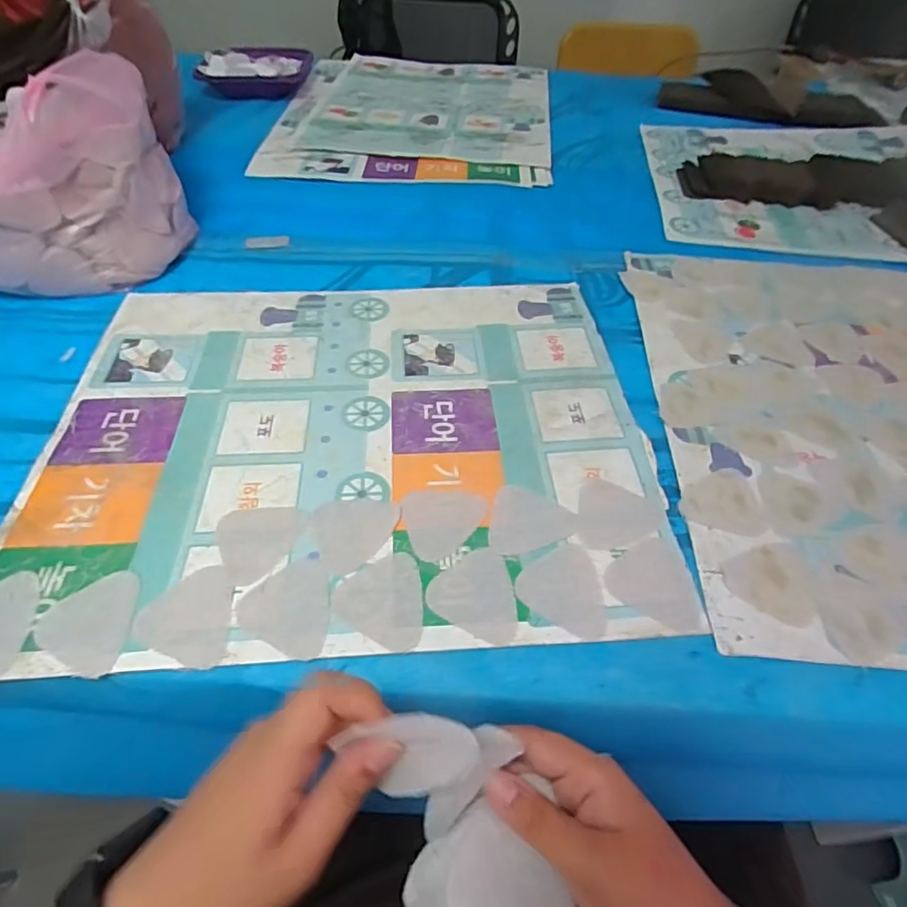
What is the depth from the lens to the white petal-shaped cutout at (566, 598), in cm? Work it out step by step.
Edge pixels: (571, 544), (572, 634)
True span across the line of sight ≈ 6.0 cm
Apparent span = √((572 - 571)² + (634 - 544)²) = 90 px
Focal length ≈ 550 px
Depth = focal length · true span / apparent span = 550 · 6.0 / 90 = 36.7 cm
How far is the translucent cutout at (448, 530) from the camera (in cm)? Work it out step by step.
Edge pixels: (401, 512), (487, 512)
True span across the line of sight ≈ 6.2 cm
Apparent span = 487 - 401 = 86 px
Depth = focal length · true span / apparent span = 550 · 6.2 / 86 = 39.7 cm
